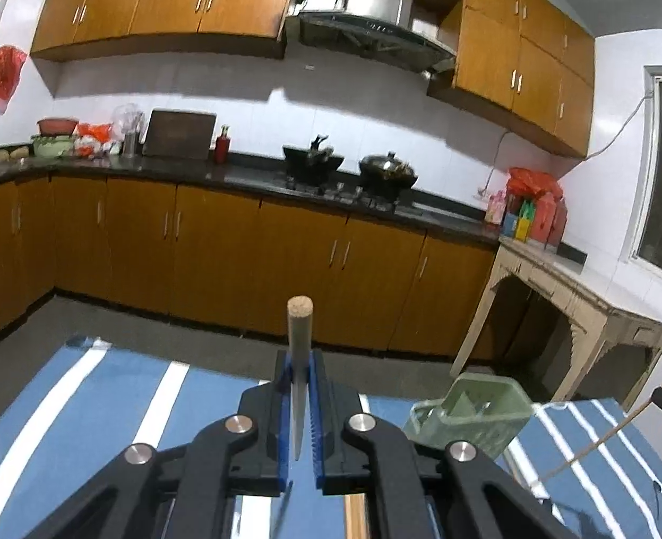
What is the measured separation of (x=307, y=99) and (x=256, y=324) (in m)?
1.30

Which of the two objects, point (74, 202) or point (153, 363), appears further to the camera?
point (74, 202)

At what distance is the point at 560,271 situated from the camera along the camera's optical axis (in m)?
1.03

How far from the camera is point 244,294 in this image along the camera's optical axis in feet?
4.97

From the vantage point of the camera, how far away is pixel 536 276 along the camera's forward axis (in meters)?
1.18

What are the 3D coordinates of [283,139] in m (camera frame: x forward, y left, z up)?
(1.796, 0.265, 0.768)

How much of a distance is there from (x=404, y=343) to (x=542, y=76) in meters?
1.83

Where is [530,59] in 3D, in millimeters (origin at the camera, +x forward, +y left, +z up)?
(1370, -1224, 1243)

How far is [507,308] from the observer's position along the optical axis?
1.68 metres

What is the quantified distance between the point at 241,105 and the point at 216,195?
0.75 meters

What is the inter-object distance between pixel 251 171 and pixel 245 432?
1.76m

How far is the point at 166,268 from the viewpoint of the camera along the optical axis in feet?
4.66

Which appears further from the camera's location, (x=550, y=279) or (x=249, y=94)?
(x=249, y=94)

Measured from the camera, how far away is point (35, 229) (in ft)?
3.70

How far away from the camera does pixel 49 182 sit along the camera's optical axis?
3.818 feet

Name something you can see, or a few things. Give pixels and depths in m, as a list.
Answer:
- bench (51, 434): 0.230 m

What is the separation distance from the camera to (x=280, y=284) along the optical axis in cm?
151.0

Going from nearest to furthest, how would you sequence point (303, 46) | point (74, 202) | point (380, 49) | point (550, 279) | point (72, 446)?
point (72, 446) → point (550, 279) → point (74, 202) → point (380, 49) → point (303, 46)
